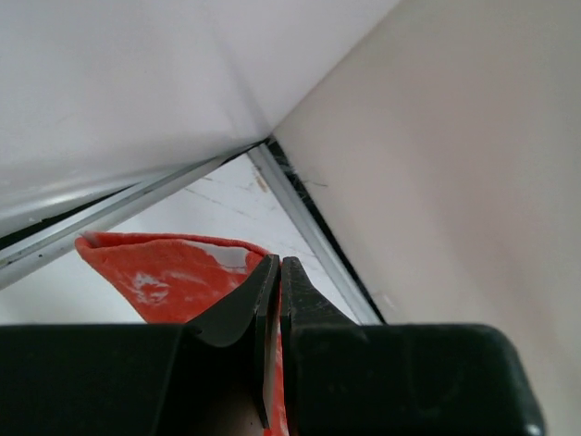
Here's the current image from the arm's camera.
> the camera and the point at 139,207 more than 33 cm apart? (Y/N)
Y.
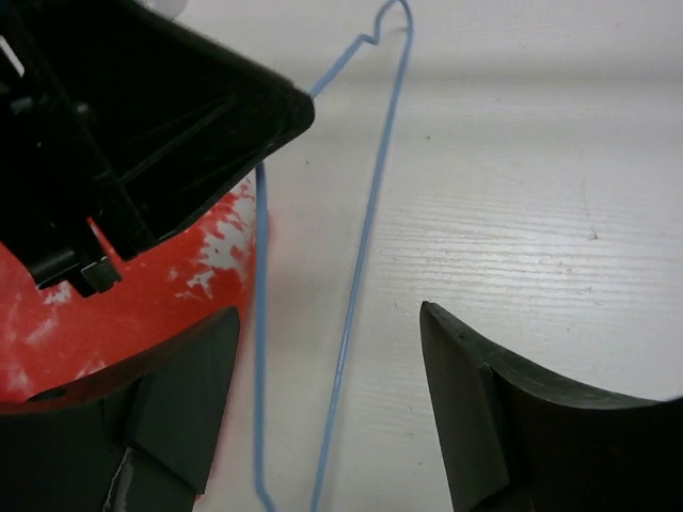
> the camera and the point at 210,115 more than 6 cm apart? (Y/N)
Y.
